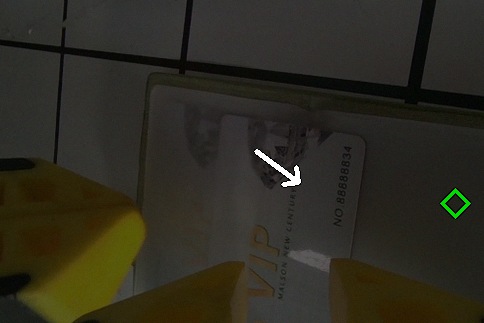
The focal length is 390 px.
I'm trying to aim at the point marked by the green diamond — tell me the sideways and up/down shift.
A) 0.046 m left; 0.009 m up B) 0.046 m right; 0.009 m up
B
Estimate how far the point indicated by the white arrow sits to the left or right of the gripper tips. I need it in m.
0.005 m right
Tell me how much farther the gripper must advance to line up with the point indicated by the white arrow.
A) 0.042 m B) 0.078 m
A
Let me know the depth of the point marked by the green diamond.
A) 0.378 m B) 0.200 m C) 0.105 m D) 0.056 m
C
